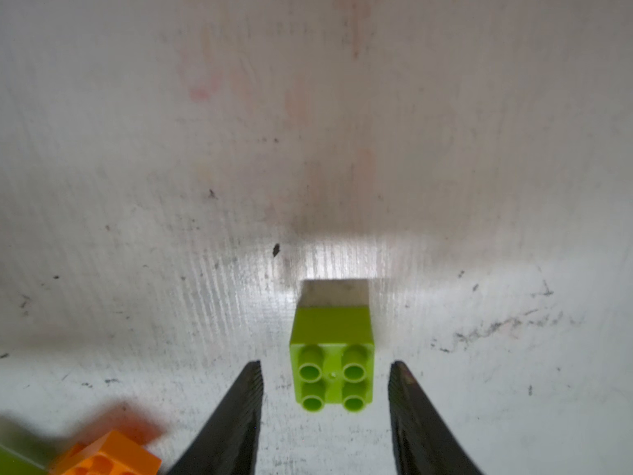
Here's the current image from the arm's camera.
Reading the photo as a north-up map, which of the orange brick seen at (x=114, y=455) or the small lime-green square plastic brick seen at (x=333, y=347) would you reach first when walking in from its southern edge?
Answer: The orange brick
Someone meant to say 'the left one' of the orange brick seen at (x=114, y=455) and the small lime-green square plastic brick seen at (x=333, y=347), as the camera sees them, but said 'the right one' by mistake. Which did they intend, the orange brick seen at (x=114, y=455) or the small lime-green square plastic brick seen at (x=333, y=347)?
Answer: The orange brick
Say someone nudges the orange brick seen at (x=114, y=455) straight away from the middle of the picture. Would it slide right or left?
Answer: Left
